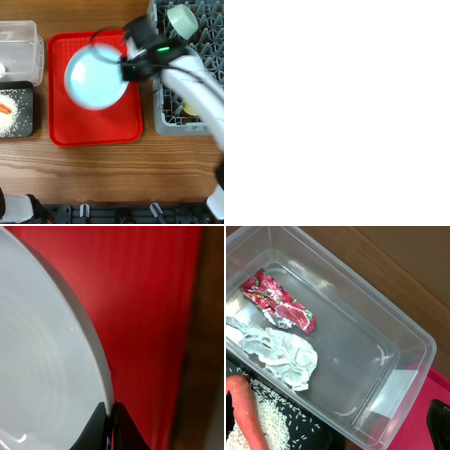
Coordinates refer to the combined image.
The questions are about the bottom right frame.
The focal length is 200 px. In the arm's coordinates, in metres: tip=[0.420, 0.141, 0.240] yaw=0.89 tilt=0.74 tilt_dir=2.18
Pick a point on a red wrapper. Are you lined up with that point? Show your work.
Red wrapper: pixel (277, 300)
Going straight down, the gripper lands at: (298, 397)
Offset right in the image: about -0.034 m
Offset up in the image: about 0.156 m
Image right, in the arm's axes = (cos(yaw), sin(yaw)) = (cos(0.89), sin(0.89)) = (0.629, 0.777)
Image up, in the arm's axes = (-sin(yaw), cos(yaw)) = (-0.777, 0.629)
Move = offset right * image right + offset up * image up = -0.034 * (0.629, 0.777) + 0.156 * (-0.777, 0.629) = (-0.143, 0.072) m
New position = tip + move = (0.420, 0.141) + (-0.143, 0.072) = (0.277, 0.213) m
Distance to move = sqrt((-0.143)^2 + 0.072^2) = 0.160 m
Lined up (within 0.02 m)? 0.160 >= 0.02, so no
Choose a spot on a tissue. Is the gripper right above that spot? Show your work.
Tissue: pixel (281, 353)
Going straight down, the gripper lands at: (298, 397)
Offset right in the image: about -0.023 m
Offset up in the image: about 0.063 m
Image right, in the arm's axes = (cos(yaw), sin(yaw)) = (cos(0.89), sin(0.89)) = (0.629, 0.777)
Image up, in the arm's axes = (-sin(yaw), cos(yaw)) = (-0.777, 0.629)
Move = offset right * image right + offset up * image up = -0.023 * (0.629, 0.777) + 0.063 * (-0.777, 0.629) = (-0.063, 0.022) m
New position = tip + move = (0.420, 0.141) + (-0.063, 0.022) = (0.357, 0.163) m
Distance to move = sqrt((-0.063)^2 + 0.022^2) = 0.067 m
Lined up (within 0.02 m)? 0.067 >= 0.02, so no
